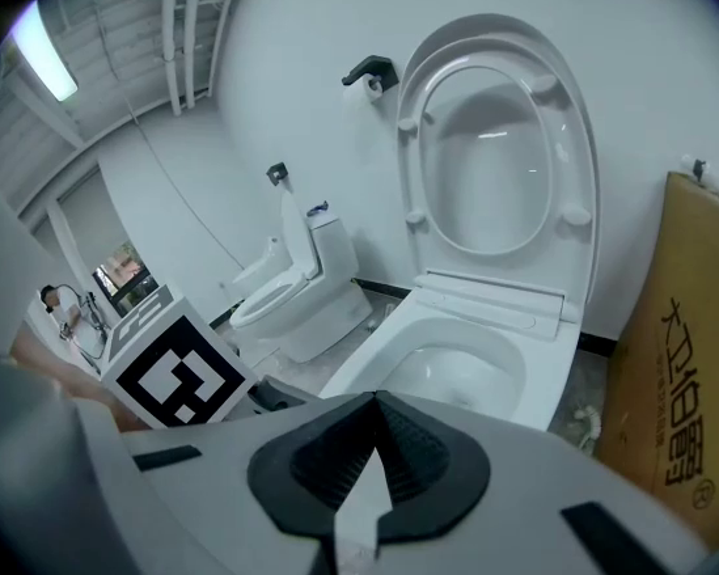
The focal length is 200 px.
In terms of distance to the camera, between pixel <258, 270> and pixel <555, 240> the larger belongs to pixel <258, 270>.
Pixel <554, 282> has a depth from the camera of 24.9 centimetres.
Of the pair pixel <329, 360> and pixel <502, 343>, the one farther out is pixel <329, 360>.
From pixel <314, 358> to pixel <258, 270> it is 104.1 centimetres.
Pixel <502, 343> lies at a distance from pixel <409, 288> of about 82.4 centimetres.
